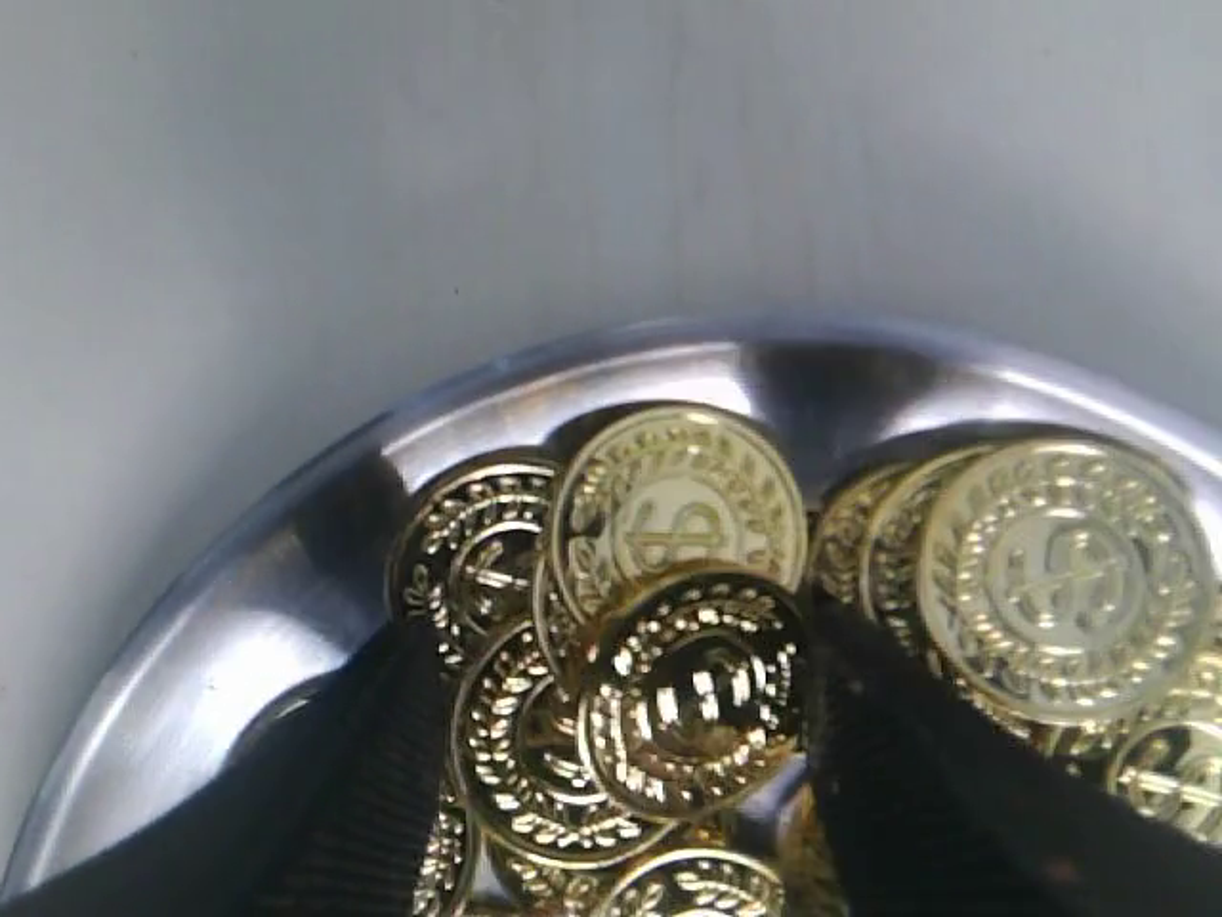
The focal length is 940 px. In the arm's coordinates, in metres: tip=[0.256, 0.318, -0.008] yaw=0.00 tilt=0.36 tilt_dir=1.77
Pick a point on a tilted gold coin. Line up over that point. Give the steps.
Tilted gold coin: at (692, 694)
Going straight down, the gripper lands at: (620, 686)
Gap right in the image ≈ 0.009 m
Gap up in the image ≈ 0.000 m
Image right, in the arm's axes = (cos(yaw), sin(yaw)) = (cos(0.00), sin(0.00)) = (1.000, 0.000)
Image up, in the arm's axes = (-sin(yaw), cos(yaw)) = (0.000, 1.000)
Move = gap right * image right + gap up * image up = 0.009 * (1.000, 0.000) + 0.000 * (0.000, 1.000) = (0.009, 0.000) m
New position = tip + move = (0.256, 0.318) + (0.009, 0.000) = (0.265, 0.318) m
Distance to move = sqrt(0.009^2 + 0.000^2) = 0.009 m
Lined up already (within 0.02 m)? 0.009 < 0.02, so yes
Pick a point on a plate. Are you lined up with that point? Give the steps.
Plate: at (251, 612)
Going straight down, the gripper lands at: (620, 686)
Gap right in the image ≈ -0.050 m
Gap up in the image ≈ 0.007 m
Image right, in the arm's axes = (cos(yaw), sin(yaw)) = (cos(0.00), sin(0.00)) = (1.000, 0.000)
Image up, in the arm's axes = (-sin(yaw), cos(yaw)) = (0.000, 1.000)
Move = gap right * image right + gap up * image up = -0.050 * (1.000, 0.000) + 0.007 * (0.000, 1.000) = (-0.050, 0.007) m
New position = tip + move = (0.256, 0.318) + (-0.050, 0.007) = (0.206, 0.325) m
Distance to move = sqrt((-0.050)^2 + 0.007^2) = 0.050 m
Lined up (within 0.02 m)? 0.050 >= 0.02, so no
